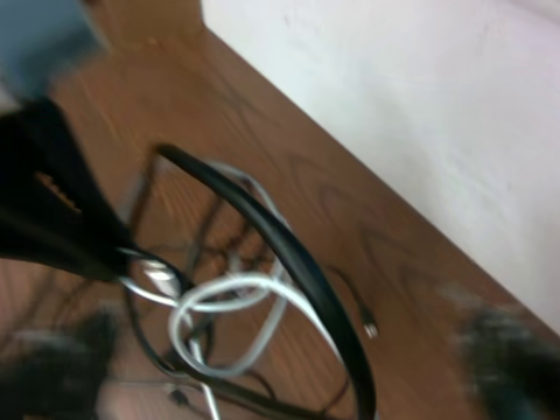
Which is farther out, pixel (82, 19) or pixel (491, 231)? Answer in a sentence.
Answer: Ranking pixel (82, 19) and pixel (491, 231) by depth, the farther comes out as pixel (491, 231).
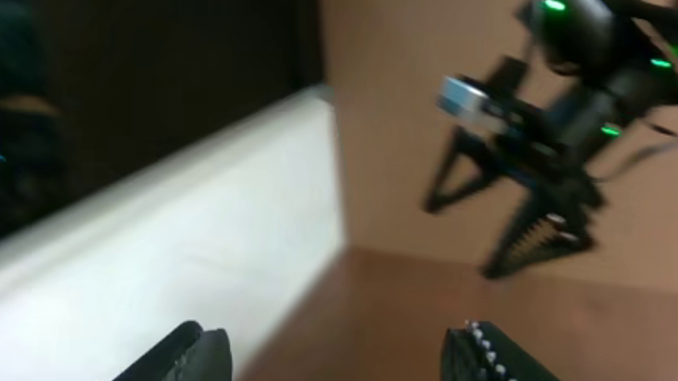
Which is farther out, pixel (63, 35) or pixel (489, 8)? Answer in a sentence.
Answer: Ranking pixel (63, 35) and pixel (489, 8) by depth, the farther comes out as pixel (489, 8).
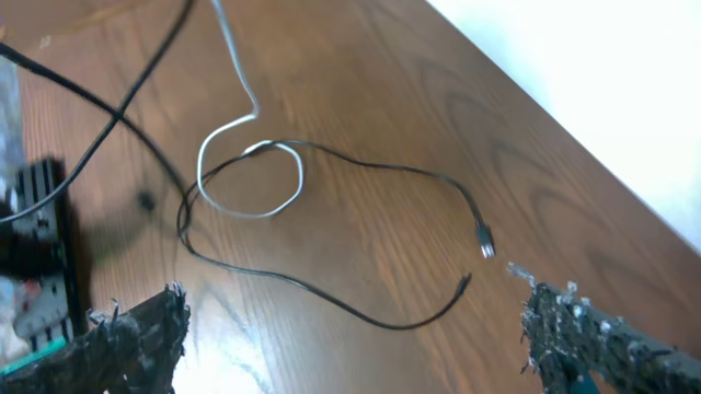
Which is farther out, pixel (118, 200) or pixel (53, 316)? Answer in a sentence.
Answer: Ranking pixel (118, 200) and pixel (53, 316) by depth, the farther comes out as pixel (118, 200).
